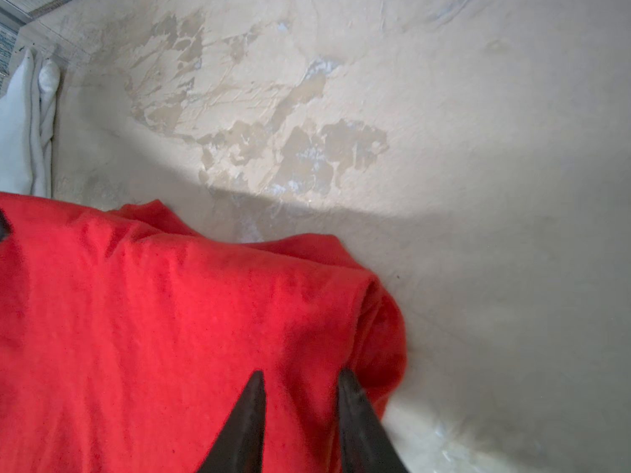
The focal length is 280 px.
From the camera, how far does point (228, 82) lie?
0.19 meters

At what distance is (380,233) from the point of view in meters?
0.13

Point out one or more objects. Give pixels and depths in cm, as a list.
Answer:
- red cloth (141, 332): 14.8 cm

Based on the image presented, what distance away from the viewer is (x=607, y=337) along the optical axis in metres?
0.10

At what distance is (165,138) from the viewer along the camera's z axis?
215 mm

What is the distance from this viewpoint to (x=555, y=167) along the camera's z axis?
0.363 feet

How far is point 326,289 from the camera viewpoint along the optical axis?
0.10 metres

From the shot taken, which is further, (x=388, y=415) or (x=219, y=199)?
(x=219, y=199)

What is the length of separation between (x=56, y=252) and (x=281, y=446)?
16.4 centimetres

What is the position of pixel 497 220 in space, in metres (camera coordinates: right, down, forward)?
(0.071, -0.006, 0.116)

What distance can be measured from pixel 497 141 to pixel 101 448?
0.807 feet

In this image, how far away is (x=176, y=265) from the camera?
13.9 centimetres

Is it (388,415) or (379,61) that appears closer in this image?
(388,415)

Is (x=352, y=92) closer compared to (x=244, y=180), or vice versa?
(x=352, y=92)

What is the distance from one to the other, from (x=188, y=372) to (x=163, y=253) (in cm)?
5.7

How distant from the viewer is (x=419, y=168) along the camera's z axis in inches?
5.16

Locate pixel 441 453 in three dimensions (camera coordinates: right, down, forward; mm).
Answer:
(47, 77, 111)

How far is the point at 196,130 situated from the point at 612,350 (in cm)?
23.5
